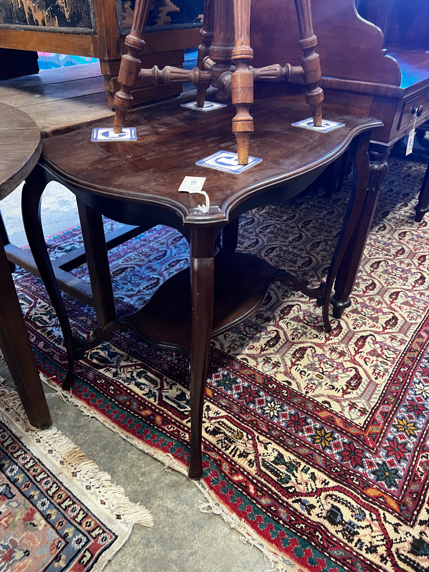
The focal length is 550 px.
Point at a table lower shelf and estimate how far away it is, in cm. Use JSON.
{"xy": [177, 304], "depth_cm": 177.2}
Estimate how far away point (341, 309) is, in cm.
210.1
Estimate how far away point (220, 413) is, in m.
1.687
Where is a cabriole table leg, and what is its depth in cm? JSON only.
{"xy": [200, 334], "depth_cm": 128.8}
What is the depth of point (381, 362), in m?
1.904
